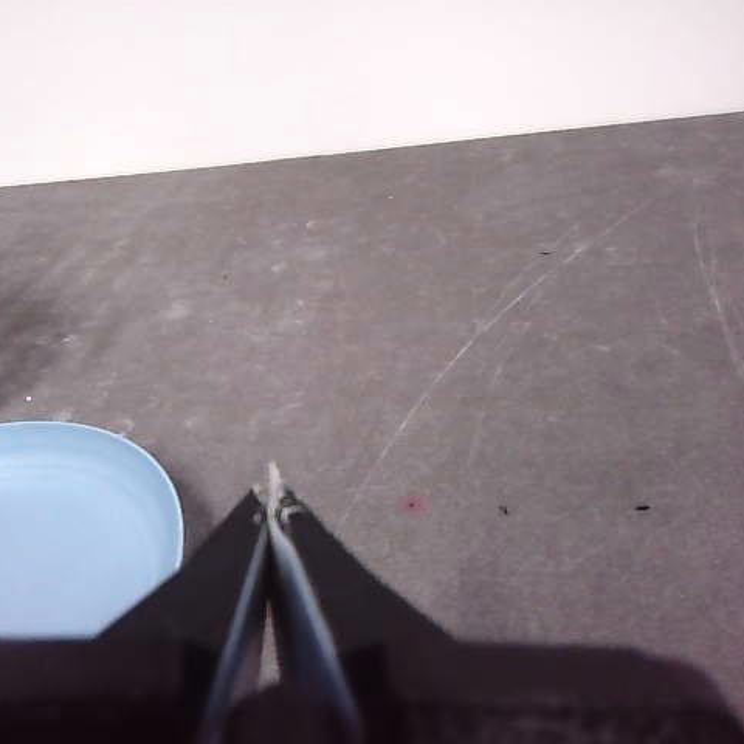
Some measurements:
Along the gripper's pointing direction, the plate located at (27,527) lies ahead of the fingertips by 14.8 centimetres.
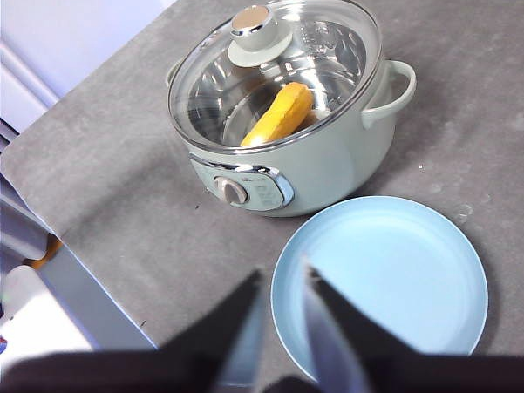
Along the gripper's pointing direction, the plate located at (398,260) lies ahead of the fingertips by 23.2 centimetres.
